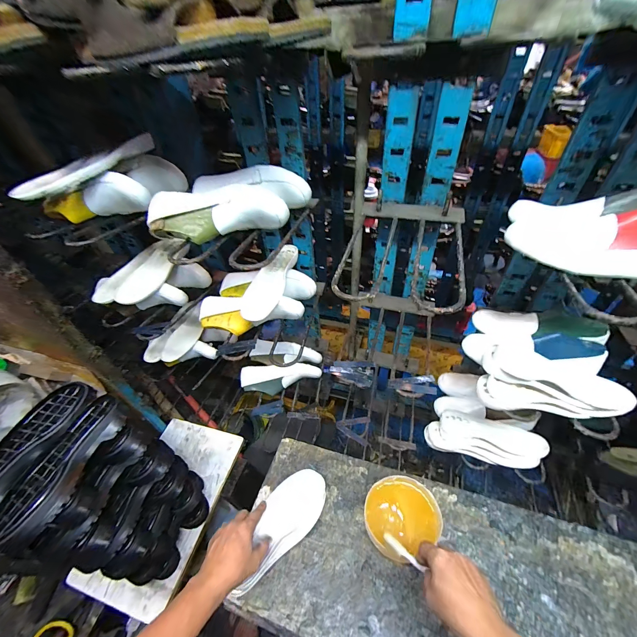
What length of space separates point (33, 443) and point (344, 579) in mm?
694

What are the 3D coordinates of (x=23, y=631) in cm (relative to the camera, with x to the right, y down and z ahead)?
(-81.2, 86.1, 79.9)

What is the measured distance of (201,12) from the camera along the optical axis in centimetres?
31.9

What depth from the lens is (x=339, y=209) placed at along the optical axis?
4.136ft

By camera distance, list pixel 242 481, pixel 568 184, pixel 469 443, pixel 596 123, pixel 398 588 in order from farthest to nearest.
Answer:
pixel 242 481, pixel 469 443, pixel 398 588, pixel 568 184, pixel 596 123

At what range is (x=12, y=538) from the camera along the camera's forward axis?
1.506ft

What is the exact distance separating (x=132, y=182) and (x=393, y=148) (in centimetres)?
52.8

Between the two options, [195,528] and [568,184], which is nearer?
[568,184]

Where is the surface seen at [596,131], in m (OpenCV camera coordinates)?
(0.443, -0.298, 0.462)

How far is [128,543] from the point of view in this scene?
24.48 inches

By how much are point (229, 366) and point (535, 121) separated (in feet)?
4.470

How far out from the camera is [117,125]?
2.349 ft

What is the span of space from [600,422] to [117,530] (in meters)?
0.964

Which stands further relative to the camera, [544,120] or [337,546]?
[544,120]

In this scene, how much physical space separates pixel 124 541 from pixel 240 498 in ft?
1.137

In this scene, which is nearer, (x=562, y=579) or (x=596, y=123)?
(x=596, y=123)

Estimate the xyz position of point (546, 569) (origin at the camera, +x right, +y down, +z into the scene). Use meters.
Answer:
(0.454, 0.498, 0.577)

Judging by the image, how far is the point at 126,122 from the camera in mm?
706

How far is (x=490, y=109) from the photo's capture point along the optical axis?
35.89 inches

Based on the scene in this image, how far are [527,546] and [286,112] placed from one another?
1.005 m

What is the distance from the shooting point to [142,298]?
0.707 meters

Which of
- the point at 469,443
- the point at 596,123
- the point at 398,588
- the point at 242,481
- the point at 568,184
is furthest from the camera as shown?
the point at 242,481

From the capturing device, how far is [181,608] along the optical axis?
0.422 m
